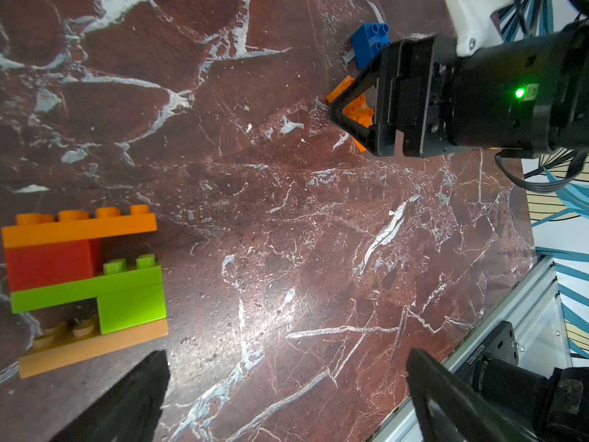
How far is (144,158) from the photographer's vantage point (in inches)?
6.63

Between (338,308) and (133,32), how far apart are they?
273 mm

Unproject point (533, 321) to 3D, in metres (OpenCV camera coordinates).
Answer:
(0.468, 0.184, 0.502)

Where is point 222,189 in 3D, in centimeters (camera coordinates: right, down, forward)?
(-5.8, -2.4, 19.6)

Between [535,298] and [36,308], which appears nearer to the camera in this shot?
[36,308]

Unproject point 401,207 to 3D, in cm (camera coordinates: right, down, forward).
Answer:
(13.5, -1.6, 31.9)

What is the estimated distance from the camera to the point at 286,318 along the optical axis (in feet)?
0.701

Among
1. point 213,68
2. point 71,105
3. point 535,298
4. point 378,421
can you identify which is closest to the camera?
point 71,105

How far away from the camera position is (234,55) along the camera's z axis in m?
0.217

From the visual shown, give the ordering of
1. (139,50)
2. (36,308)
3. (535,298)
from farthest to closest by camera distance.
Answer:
1. (535,298)
2. (139,50)
3. (36,308)

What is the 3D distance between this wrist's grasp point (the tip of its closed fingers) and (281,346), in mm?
123

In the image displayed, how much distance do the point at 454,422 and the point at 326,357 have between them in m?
0.175

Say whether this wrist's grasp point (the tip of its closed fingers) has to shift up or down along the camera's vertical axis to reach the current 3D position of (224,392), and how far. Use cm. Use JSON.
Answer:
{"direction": "down", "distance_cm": 6.6}

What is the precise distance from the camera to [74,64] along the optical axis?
0.502 feet

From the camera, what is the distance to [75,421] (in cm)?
6.0

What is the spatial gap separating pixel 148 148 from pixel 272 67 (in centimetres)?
13.6

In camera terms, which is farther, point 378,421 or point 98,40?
point 378,421

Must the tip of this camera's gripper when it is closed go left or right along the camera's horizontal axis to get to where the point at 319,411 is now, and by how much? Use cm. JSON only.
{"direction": "right", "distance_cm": 2.5}

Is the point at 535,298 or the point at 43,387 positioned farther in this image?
the point at 535,298

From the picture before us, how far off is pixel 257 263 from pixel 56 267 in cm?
12.3

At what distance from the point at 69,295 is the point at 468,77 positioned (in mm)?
261

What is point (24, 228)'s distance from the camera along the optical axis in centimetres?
11.7

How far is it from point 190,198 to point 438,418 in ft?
0.579

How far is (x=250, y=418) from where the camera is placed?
0.615 feet

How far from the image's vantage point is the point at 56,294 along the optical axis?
0.121 metres

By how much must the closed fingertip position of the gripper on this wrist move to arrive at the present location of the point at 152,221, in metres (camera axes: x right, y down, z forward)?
(-0.085, -0.050, 0.056)

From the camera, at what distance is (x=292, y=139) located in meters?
0.237
